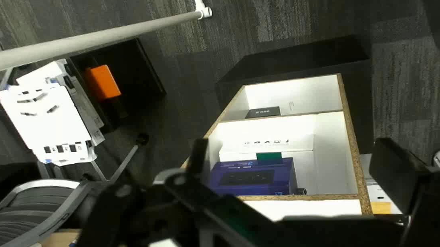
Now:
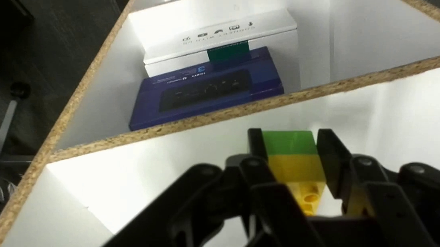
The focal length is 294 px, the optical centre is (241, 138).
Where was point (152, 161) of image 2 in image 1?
hidden
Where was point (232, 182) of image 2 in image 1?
on the gripper
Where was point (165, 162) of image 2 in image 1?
hidden
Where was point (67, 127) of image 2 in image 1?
hidden
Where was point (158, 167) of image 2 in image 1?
hidden
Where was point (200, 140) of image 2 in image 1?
hidden
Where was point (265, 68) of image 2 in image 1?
[284, 172]
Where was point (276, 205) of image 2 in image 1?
on the gripper
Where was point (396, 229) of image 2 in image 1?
on the gripper
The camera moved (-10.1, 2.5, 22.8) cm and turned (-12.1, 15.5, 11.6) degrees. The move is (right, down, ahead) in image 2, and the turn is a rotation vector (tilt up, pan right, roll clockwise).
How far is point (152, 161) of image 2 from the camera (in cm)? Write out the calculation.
Match in image 1: hidden, so can't triangulate
Estimated depth ≈ 19.0 cm
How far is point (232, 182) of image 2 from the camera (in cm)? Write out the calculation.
Match in image 1: it moves with the camera, so can't triangulate
Estimated depth ≈ 12.0 cm
